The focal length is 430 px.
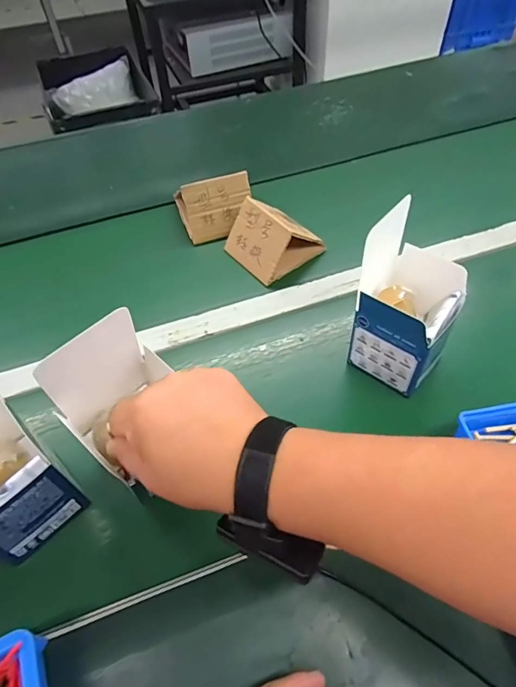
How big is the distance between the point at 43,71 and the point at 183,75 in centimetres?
72.7

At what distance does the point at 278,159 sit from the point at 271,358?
45.0 centimetres

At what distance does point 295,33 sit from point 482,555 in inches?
84.01

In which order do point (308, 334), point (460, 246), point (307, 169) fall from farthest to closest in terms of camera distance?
point (307, 169)
point (460, 246)
point (308, 334)

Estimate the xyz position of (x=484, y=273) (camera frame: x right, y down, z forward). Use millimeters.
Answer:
(814, -251, 1560)

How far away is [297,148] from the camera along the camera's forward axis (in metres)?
0.81

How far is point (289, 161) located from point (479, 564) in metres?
0.73

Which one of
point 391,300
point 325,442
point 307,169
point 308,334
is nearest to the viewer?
point 325,442

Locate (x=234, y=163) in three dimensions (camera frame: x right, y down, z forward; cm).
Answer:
(-4.3, -32.9, 79.0)

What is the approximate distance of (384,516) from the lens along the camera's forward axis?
0.23 metres

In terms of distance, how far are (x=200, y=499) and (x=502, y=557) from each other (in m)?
0.17

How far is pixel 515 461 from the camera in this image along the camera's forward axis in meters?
0.22

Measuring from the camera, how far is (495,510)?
210 millimetres

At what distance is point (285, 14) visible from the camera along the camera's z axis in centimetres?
176.3

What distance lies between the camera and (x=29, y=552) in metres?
0.39

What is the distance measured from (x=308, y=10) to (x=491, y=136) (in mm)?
1163

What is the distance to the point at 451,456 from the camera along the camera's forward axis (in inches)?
9.25

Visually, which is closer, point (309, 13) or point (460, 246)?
point (460, 246)

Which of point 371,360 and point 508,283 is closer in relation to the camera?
point 371,360

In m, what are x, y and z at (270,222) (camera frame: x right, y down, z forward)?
(0.016, -0.162, 0.582)

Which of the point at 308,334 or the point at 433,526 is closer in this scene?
the point at 433,526

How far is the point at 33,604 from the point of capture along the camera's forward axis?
44.3cm

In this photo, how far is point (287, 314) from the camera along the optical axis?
0.57m
